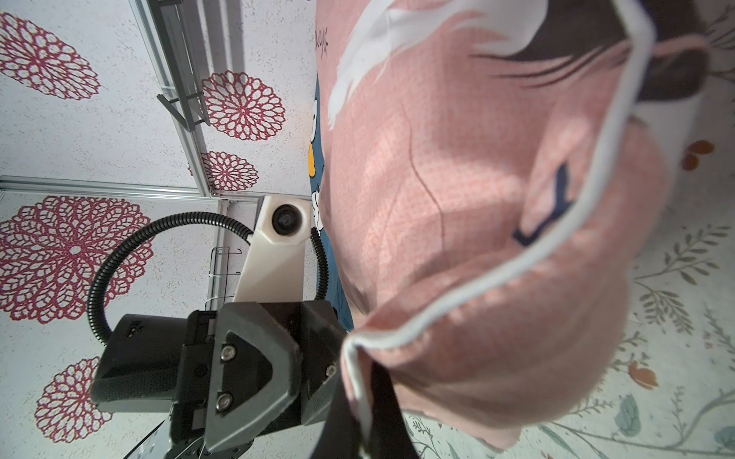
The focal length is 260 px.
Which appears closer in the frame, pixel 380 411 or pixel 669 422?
pixel 380 411

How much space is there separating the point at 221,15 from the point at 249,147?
1.158 ft

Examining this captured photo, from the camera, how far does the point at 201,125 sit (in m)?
0.72

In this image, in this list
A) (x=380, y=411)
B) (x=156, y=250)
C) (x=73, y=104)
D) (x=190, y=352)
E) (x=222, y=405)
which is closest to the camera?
(x=380, y=411)

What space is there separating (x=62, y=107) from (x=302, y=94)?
1.871 ft

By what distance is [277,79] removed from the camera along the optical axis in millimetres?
642

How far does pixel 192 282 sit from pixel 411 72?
3.190ft

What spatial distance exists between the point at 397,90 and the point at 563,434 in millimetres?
245

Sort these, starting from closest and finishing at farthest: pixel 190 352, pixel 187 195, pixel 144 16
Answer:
pixel 190 352
pixel 144 16
pixel 187 195

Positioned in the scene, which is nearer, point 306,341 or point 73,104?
point 306,341

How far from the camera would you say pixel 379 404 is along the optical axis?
7.0 cm

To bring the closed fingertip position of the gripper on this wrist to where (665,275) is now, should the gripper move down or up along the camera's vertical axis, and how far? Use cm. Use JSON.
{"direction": "up", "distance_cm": 2.5}

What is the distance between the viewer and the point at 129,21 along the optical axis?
0.50 m

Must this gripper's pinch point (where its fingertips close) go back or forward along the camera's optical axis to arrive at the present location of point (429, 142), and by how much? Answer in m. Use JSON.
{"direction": "back", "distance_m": 0.026}

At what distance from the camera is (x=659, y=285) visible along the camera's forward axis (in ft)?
0.46

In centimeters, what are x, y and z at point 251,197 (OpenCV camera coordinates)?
(-45.7, -10.9, 103.7)

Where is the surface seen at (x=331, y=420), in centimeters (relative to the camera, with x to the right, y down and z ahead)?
(-0.8, 4.6, 6.5)

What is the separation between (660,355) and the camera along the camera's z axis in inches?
5.51

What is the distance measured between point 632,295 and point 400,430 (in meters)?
0.17

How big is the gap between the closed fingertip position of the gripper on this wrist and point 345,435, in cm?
3.5

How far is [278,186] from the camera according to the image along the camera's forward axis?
1013 millimetres

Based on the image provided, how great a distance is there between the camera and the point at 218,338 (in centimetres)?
14.3

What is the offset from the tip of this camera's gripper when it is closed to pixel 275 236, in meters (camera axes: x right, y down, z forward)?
(-0.066, -0.044, 0.092)

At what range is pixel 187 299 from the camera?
0.81m

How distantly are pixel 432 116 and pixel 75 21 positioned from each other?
77.3 cm

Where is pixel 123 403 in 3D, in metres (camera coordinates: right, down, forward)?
(-0.154, 0.106, 0.164)

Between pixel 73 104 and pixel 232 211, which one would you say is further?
pixel 232 211
